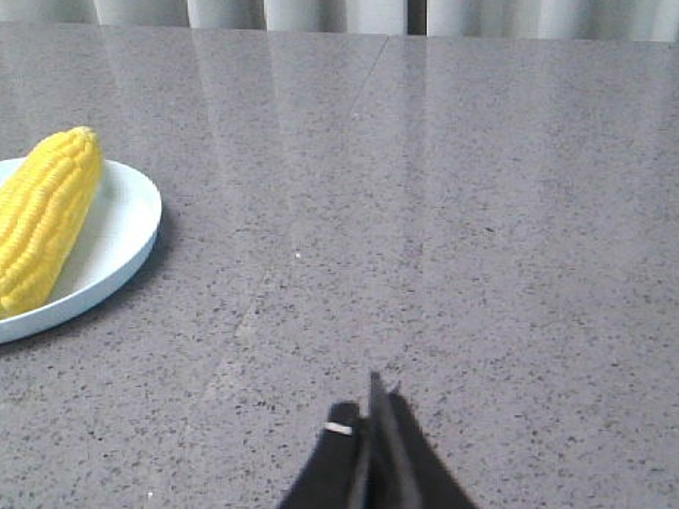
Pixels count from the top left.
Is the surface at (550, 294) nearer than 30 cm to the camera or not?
no
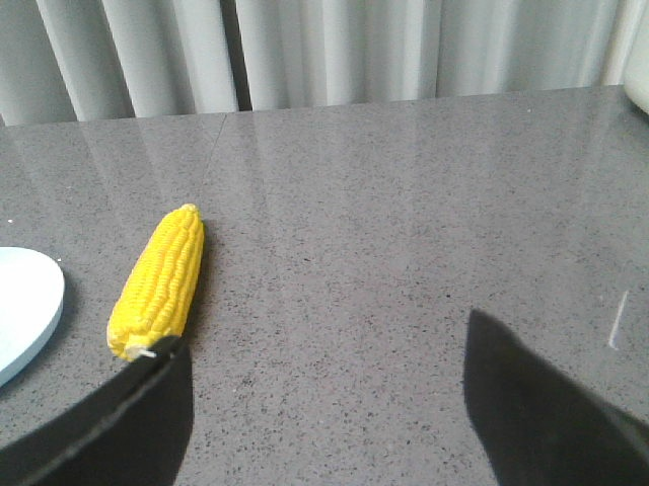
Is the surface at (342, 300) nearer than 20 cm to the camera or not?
no
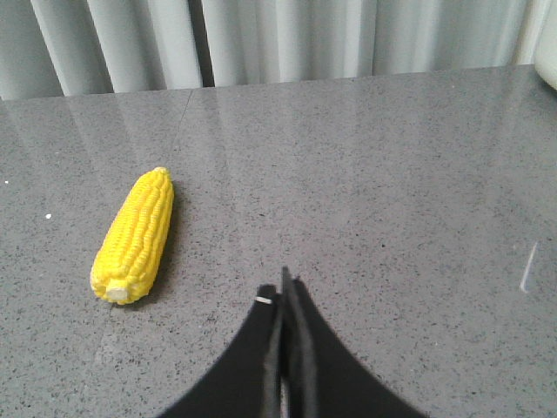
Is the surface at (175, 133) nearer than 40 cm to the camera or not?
no
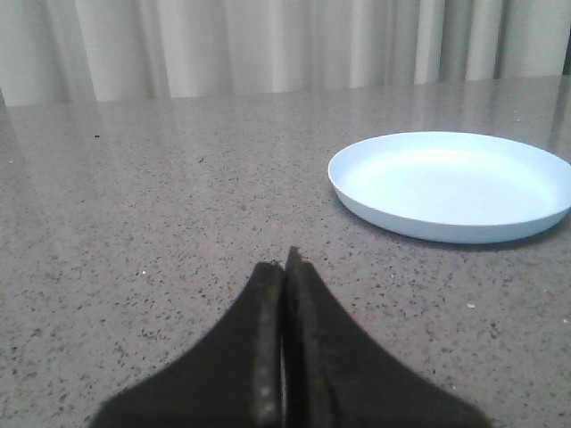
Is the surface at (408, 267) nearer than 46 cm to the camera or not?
yes
